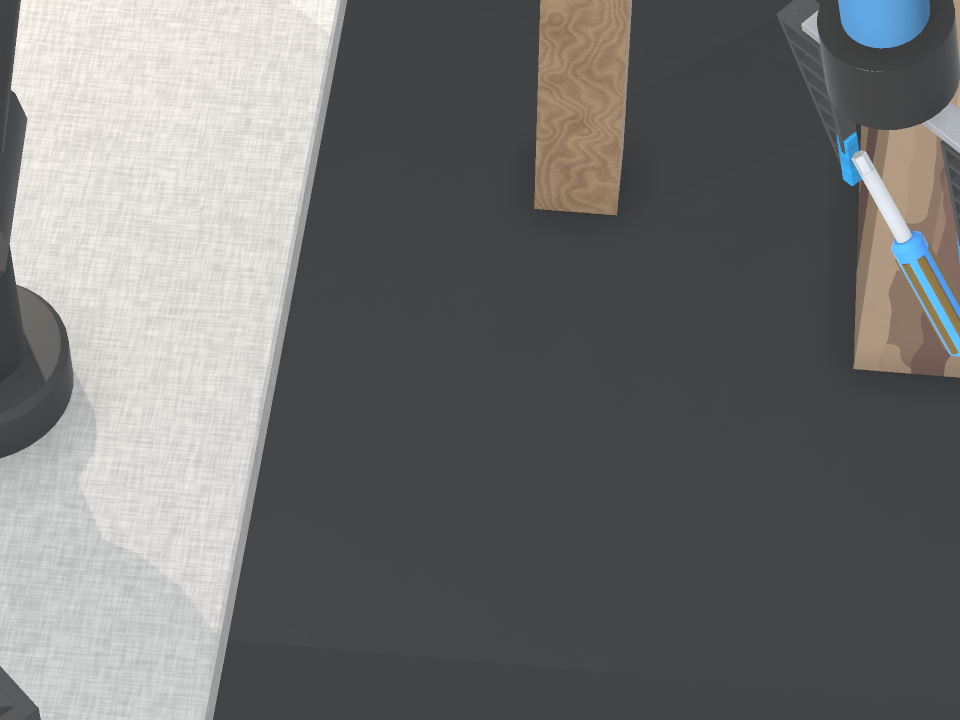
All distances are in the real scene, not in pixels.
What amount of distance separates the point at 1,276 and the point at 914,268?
0.471m

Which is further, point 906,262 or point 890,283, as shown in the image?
point 890,283

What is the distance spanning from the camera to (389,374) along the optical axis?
9.242 feet

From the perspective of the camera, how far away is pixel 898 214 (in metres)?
1.609

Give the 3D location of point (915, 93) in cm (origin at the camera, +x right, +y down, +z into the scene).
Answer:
(20.2, -12.4, 145.5)

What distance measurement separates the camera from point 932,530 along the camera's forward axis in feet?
8.882

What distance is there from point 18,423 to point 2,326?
55 mm

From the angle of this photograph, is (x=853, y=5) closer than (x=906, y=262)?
Yes

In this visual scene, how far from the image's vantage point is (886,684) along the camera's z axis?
102.48 inches

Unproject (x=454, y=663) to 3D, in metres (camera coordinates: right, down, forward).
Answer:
(-0.021, 0.253, 2.614)

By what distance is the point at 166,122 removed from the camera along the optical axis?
1.839m

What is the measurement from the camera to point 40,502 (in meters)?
1.657

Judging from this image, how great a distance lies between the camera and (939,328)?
163.7 centimetres

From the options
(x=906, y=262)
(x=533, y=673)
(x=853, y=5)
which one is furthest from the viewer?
(x=533, y=673)

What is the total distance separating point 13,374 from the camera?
5.472ft

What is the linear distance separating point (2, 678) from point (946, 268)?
1530 millimetres

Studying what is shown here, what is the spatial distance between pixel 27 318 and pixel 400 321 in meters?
1.177
